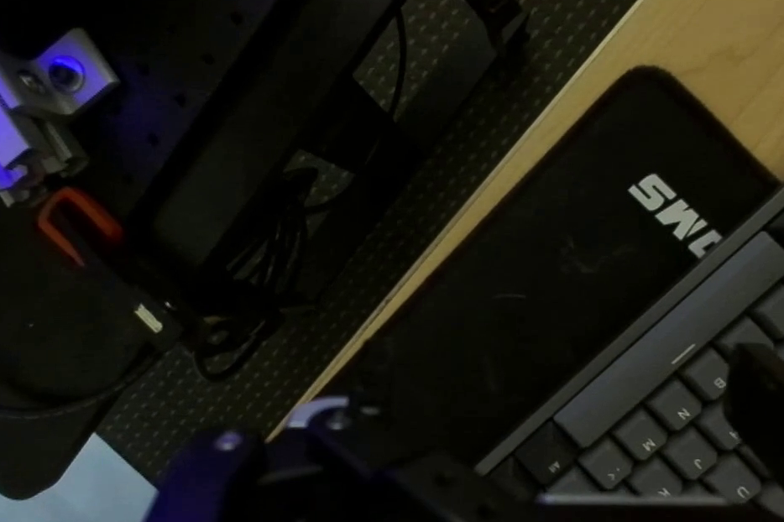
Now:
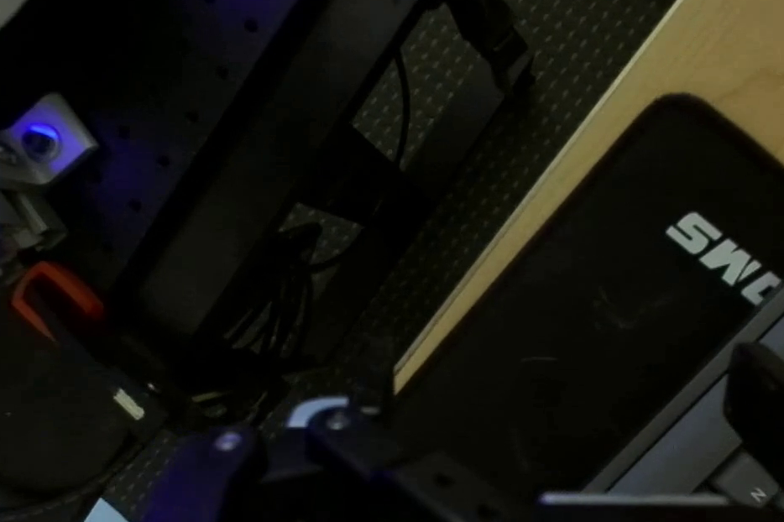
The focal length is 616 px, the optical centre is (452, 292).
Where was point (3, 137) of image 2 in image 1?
[31, 67]
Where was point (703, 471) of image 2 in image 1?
[642, 392]
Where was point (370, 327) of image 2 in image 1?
[356, 274]
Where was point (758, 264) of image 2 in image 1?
[704, 223]
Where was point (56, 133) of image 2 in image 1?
[80, 67]
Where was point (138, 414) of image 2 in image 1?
[157, 327]
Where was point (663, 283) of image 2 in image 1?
[623, 234]
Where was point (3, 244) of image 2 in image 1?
[33, 169]
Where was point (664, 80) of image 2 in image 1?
[639, 52]
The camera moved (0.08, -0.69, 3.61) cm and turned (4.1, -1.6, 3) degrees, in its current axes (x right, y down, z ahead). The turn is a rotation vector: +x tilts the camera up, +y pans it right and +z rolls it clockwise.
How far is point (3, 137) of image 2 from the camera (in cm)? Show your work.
Match in image 1: (31, 67)
Lens distortion: small
With the camera's turn undone = (31, 67) rotated by (-4.1, 1.6, -3) degrees = (55, 140)
Parallax in x = 55 - 3 = 52 px
Pixels from centre = 55 - 452 = -397 px
Depth = (focal length · move right - pixels from centre · move ahead) / parallax = (616 · 0.08 - (-397) · 3.61) / 52 = (49.28 - (-1433.17)) / 52 = 1482.45 / 52 = 28.5 cm
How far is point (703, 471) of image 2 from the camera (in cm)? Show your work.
Match in image 1: (642, 392)
Lens distortion: small
With the camera's turn undone = (642, 392) rotated by (-4.1, 1.6, -3) degrees = (670, 428)
Parallax in y = 428 - 471 = -43 px
Pixels from centre = 428 - 292 = 136 px
Depth = (focal length · move down - pixels from centre · move ahead) / parallax = (616 · (-0.69) - 136 · 3.61) / (-43) = (-425.04 - 490.96) / (-43) = -916 / (-43) = 21.3 cm
